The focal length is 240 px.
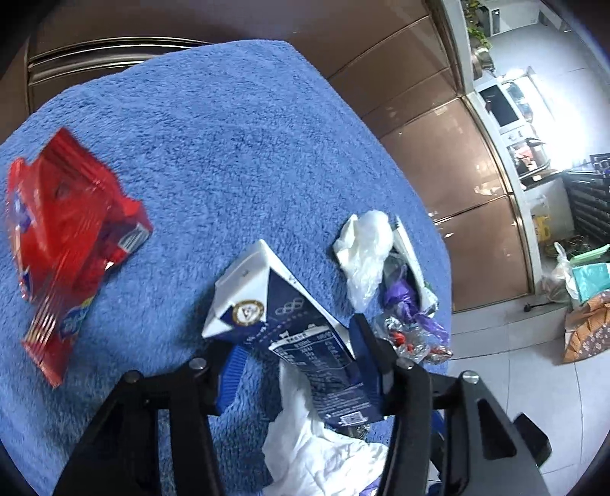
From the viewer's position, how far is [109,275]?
0.274 feet

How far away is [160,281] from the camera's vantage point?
0.333ft

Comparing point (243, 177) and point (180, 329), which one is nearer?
point (180, 329)

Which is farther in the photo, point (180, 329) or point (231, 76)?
point (231, 76)

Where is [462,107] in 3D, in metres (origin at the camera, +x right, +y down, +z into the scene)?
(0.652, -0.607, 0.634)

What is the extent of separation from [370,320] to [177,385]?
0.178 m

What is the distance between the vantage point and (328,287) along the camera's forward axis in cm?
17.9

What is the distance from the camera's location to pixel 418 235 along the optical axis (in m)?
0.354

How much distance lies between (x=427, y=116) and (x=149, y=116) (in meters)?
1.028

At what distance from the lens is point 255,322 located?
0.093m

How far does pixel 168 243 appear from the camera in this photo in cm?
10.8

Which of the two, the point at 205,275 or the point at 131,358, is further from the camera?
the point at 205,275

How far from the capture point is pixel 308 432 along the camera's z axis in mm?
101

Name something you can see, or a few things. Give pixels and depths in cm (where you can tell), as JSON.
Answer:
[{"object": "white plastic bag", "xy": [366, 248], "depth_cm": 17.8}, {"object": "blue-and-white milk carton", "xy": [290, 317], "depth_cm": 9.8}, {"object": "blue towel-covered table", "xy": [229, 134], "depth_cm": 15.2}, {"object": "tiled floor", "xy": [515, 363]}, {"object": "red snack wrapper", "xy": [69, 237]}]

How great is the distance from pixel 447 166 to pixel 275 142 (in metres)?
0.911

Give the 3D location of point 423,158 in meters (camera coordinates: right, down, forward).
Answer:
(0.519, -0.423, 0.837)

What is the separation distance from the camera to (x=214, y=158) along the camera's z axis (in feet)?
0.457
